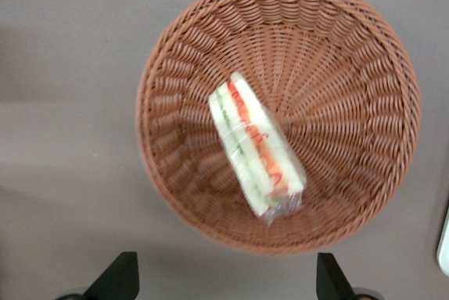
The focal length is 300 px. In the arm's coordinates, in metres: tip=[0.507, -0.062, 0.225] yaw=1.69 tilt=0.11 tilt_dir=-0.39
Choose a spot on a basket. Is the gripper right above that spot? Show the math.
Basket: pixel (322, 59)
Going straight down, the gripper lands at: (244, 187)
Gap right in the picture ≈ 0.081 m
Gap up in the picture ≈ 0.113 m
Picture right, in the arm's axes = (cos(yaw), sin(yaw)) = (cos(1.69), sin(1.69)) = (-0.119, 0.993)
Picture up, in the arm's axes = (-sin(yaw), cos(yaw)) = (-0.993, -0.119)
Move = gap right × picture right + gap up × picture up = 0.081 × (-0.119, 0.993) + 0.113 × (-0.993, -0.119) = (-0.122, 0.067) m
Goal = tip + move = (0.507, -0.062) + (-0.122, 0.067) = (0.385, 0.005) m
Distance to move = √((-0.122)² + 0.067²) = 0.139 m
Lined up (within 0.02 m)? 0.139 ≥ 0.02, so no
